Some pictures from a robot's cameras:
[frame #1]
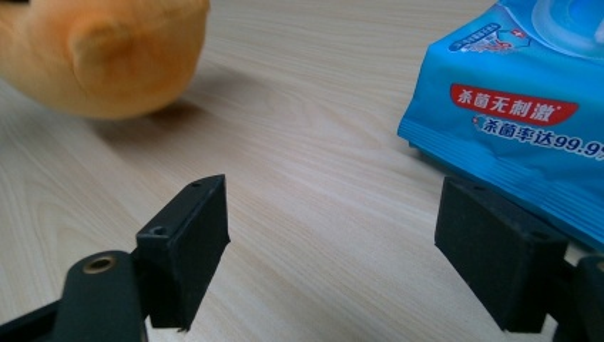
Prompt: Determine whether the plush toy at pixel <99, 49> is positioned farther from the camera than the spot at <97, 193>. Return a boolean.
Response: false

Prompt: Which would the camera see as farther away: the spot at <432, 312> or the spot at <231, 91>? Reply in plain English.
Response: Between the spot at <231, 91> and the spot at <432, 312>, the one that lies farther from the camera is the spot at <231, 91>.

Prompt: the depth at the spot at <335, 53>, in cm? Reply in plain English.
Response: From the viewpoint of this photo, the spot at <335, 53> is 30 cm away.

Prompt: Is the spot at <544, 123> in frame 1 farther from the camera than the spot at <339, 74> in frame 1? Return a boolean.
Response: false

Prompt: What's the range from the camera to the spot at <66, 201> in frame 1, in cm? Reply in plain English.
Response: From the lens, the spot at <66, 201> in frame 1 is about 23 cm away.

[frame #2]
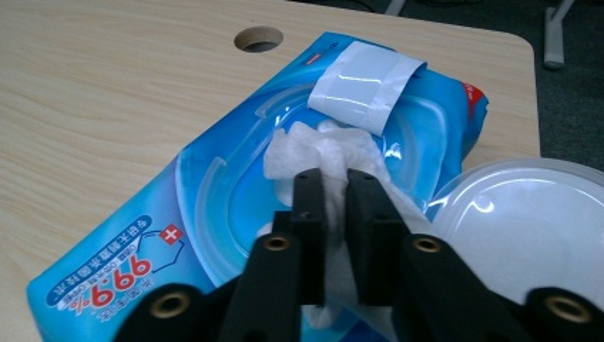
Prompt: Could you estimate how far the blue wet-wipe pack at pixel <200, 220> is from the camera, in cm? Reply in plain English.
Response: The range from the camera to the blue wet-wipe pack at pixel <200, 220> is 12 cm.

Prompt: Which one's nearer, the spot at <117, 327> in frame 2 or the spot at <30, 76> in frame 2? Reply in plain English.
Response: Out of the spot at <117, 327> in frame 2 and the spot at <30, 76> in frame 2, closest to the camera is the spot at <117, 327> in frame 2.

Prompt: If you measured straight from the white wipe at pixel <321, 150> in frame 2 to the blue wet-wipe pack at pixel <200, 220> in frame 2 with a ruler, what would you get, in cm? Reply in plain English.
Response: The distance of the white wipe at pixel <321, 150> in frame 2 from the blue wet-wipe pack at pixel <200, 220> in frame 2 is about 6 cm.

